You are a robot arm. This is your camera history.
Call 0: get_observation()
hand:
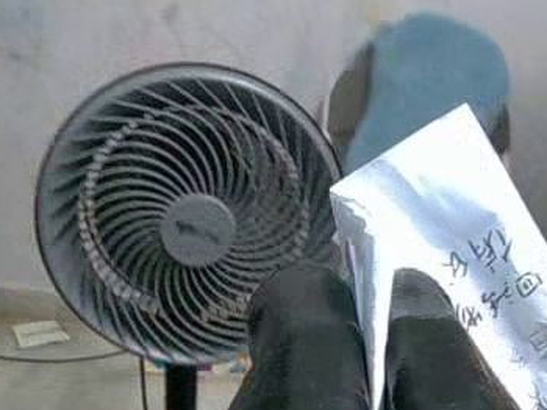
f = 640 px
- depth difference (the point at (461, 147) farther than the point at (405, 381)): 4 centimetres
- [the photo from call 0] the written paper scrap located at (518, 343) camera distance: 11 centimetres
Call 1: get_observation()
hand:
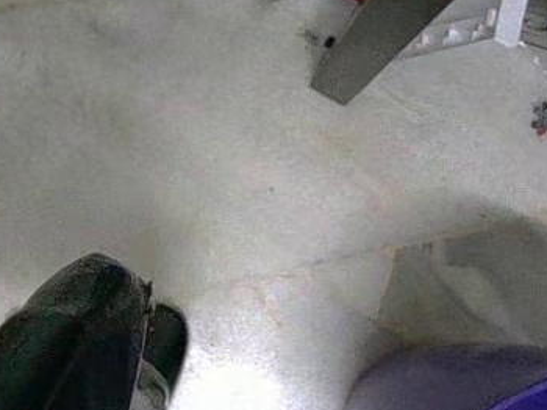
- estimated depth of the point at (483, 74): 64 centimetres
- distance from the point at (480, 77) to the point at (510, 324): 25 centimetres
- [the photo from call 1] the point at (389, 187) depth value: 63 centimetres
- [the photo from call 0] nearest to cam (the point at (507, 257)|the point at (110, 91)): the point at (507, 257)
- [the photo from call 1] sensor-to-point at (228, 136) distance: 61 centimetres
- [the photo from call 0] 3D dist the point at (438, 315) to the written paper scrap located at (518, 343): 4 centimetres
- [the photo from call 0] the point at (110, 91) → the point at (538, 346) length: 45 centimetres
